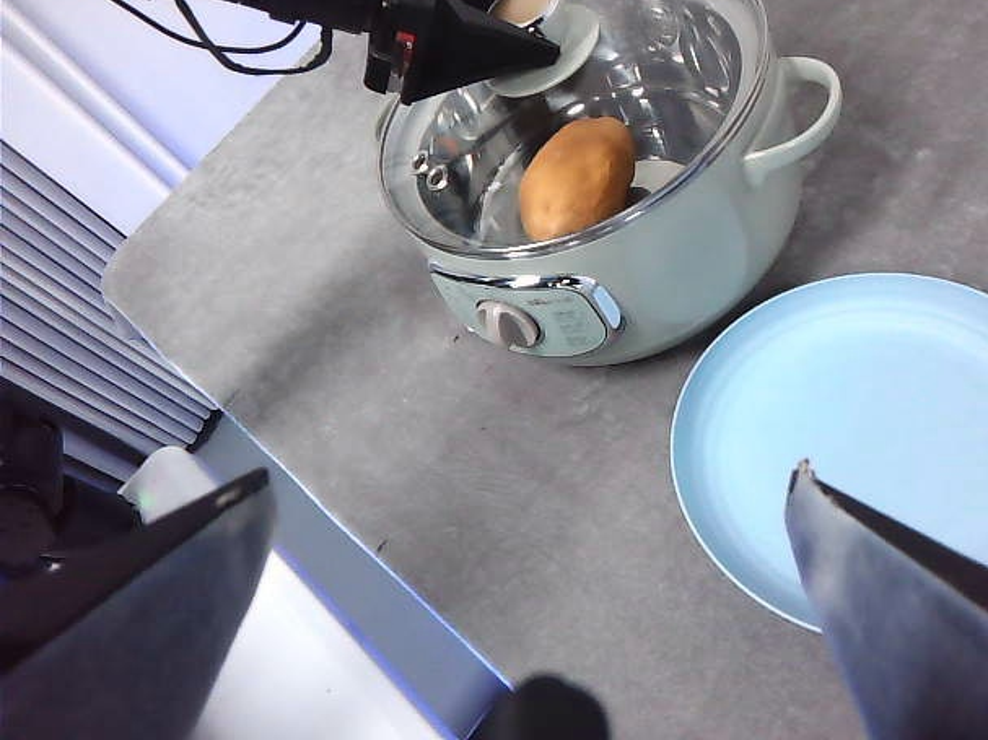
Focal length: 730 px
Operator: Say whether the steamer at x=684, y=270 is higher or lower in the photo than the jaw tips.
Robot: higher
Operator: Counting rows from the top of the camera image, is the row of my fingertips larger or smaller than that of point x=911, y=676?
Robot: smaller
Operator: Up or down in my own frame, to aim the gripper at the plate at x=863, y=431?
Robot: down
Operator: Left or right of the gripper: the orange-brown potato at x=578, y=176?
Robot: right
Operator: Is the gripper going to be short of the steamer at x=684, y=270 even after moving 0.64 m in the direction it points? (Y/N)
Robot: N
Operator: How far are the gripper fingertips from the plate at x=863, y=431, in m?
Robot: 0.315 m
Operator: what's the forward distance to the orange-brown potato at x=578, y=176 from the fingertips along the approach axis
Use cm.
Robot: 33.4 cm
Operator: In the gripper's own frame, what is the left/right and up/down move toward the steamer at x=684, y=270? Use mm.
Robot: right: 83 mm and down: 33 mm
